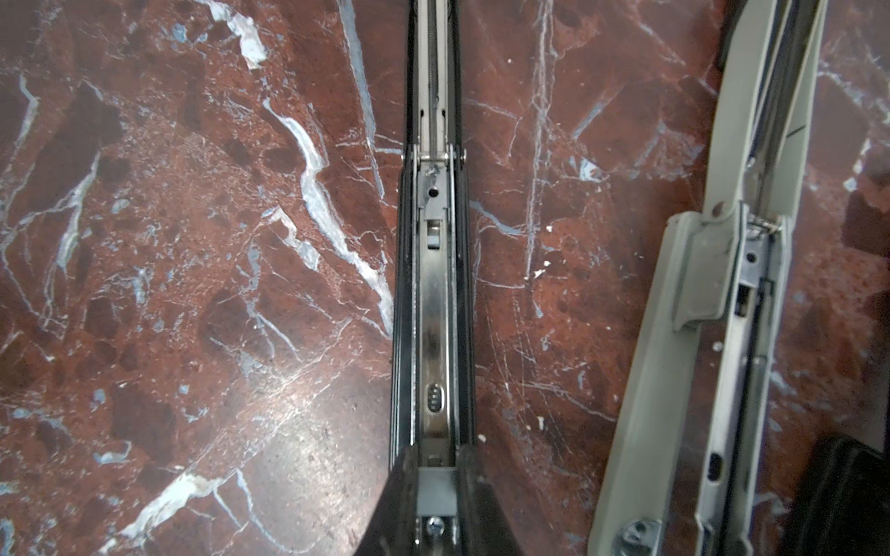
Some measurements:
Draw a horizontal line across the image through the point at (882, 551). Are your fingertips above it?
yes
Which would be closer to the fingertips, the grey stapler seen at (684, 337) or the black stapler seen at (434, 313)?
black stapler
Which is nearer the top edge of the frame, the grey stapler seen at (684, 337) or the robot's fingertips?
the grey stapler seen at (684, 337)
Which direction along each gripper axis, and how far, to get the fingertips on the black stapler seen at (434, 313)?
0.1 inches right, 1.0 inches up and 1.4 inches forward
